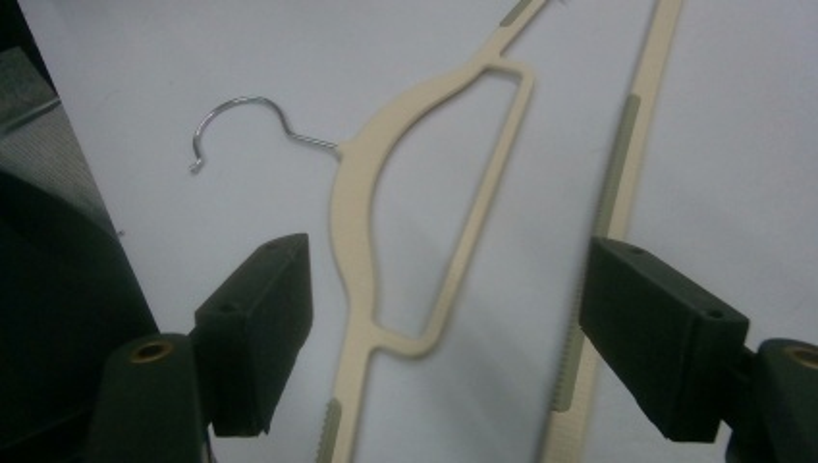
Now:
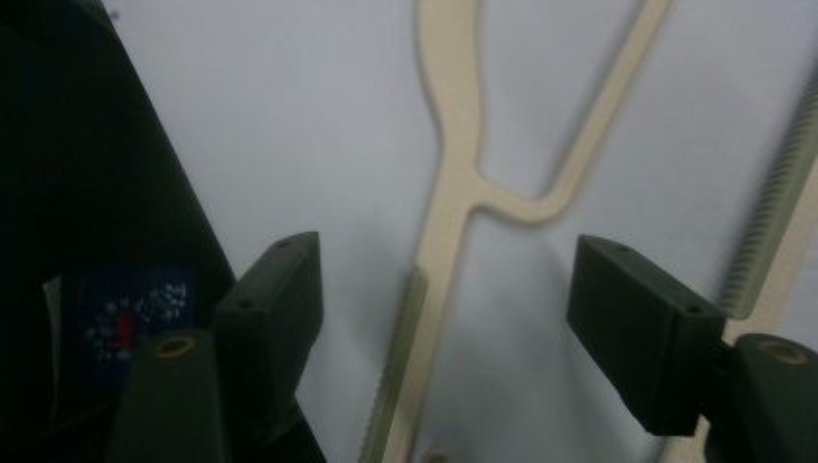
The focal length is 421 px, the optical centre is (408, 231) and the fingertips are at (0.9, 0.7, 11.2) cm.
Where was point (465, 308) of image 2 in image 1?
[372, 427]
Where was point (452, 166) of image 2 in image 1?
[356, 321]
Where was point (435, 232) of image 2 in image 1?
[345, 371]
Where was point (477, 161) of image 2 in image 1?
[373, 315]
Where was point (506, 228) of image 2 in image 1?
[398, 361]
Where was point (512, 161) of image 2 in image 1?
[398, 311]
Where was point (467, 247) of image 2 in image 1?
[370, 380]
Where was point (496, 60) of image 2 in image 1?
[384, 241]
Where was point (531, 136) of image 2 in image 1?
[410, 292]
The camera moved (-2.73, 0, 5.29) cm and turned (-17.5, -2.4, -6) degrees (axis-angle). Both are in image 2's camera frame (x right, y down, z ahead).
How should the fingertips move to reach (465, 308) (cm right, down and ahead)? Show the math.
Same point in image 1: (372, 427)
Lens distortion: small
Without the rotation = (372, 427) rotated by (17.5, 2.4, 6) degrees = (380, 283)
Parallax in x = 380 - 465 = -85 px
Pixels from centre = 380 - 408 = -28 px
Depth = (focal length * move right - pixels from centre * move ahead) / parallax = (421 * (-2.73) - (-28) * 5.29) / (-85) = (-1149.33 - (-148.12)) / (-85) = -1001.21 / (-85) = 11.8 cm
Right of the camera = (x - centre x) * depth / focal length = (465 - 408) * 11.8 / 421 = 1.6 cm
Down from the camera = (y - centre y) * depth / focal length = (308 - 231) * 11.8 / 421 = 2.2 cm
Offset = (right, down, depth) - fingertips = (1.6, 2.2, 11.8) - (0.9, 0.7, 11.2) = (0.7, 1.5, 0.6) cm
Is that point where the fingertips would close? maybe
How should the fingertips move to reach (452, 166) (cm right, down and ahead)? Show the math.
Same point in image 1: (356, 321)
Lens distortion: small
Without the rotation = (356, 321) rotated by (17.5, 2.4, 6) degrees = (372, 186)
Parallax in x = 372 - 452 = -80 px
Pixels from centre = 372 - 408 = -36 px
Depth = (focal length * move right - pixels from centre * move ahead) / parallax = (421 * (-2.73) - (-36) * 5.29) / (-80) = (-1149.33 - (-190.44)) / (-80) = -958.89 / (-80) = 12.0 cm
Right of the camera = (x - centre x) * depth / focal length = (452 - 408) * 12.0 / 421 = 1.3 cm
Down from the camera = (y - centre y) * depth / focal length = (166 - 231) * 12.0 / 421 = -1.9 cm
Offset = (right, down, depth) - fingertips = (1.3, -1.9, 12.0) - (0.9, 0.7, 11.2) = (0.4, -2.6, 0.8) cm
Is that point where the fingertips would close? no
